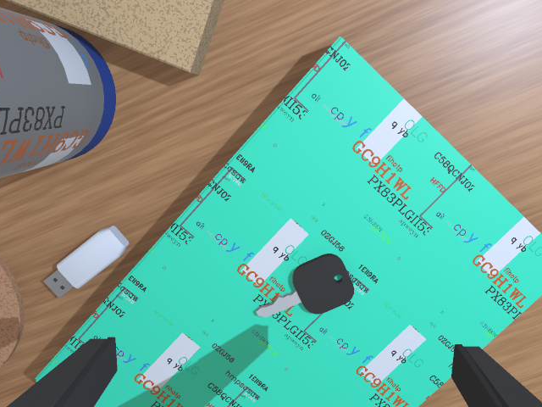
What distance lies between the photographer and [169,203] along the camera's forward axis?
24.5cm

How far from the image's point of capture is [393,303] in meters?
0.22

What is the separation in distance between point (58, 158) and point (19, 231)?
68mm

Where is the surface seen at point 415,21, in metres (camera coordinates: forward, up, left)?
(0.219, 0.085, -0.068)

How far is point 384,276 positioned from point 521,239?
0.210 ft

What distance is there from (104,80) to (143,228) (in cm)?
7.5

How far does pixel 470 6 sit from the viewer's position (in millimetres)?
217

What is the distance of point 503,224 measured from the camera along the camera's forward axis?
0.690ft

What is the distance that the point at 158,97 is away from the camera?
0.23m

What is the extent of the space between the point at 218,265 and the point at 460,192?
11.5 cm

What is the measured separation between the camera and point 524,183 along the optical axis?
23.3 centimetres

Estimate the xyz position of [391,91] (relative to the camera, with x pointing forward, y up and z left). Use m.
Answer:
(0.201, 0.048, -0.052)

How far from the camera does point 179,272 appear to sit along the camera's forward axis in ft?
0.73

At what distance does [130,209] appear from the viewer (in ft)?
0.81
